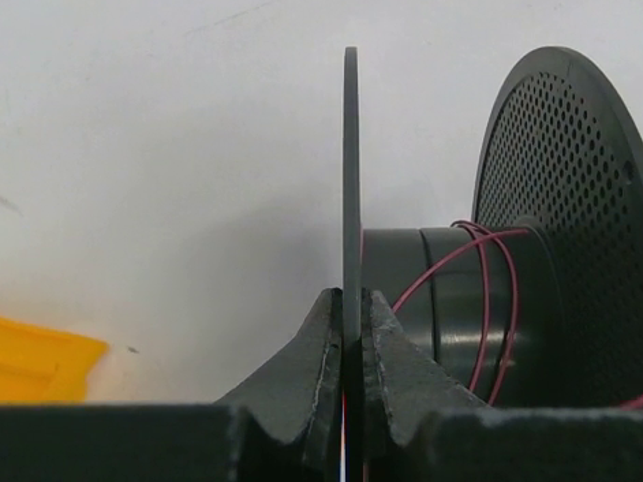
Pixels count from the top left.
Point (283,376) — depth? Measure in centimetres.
9.1 cm
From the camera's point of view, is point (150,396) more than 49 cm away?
no
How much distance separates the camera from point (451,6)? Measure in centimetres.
40.4 cm
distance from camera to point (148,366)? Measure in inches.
13.4 in
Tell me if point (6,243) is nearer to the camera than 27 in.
yes
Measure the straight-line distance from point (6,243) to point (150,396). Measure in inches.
4.8 in
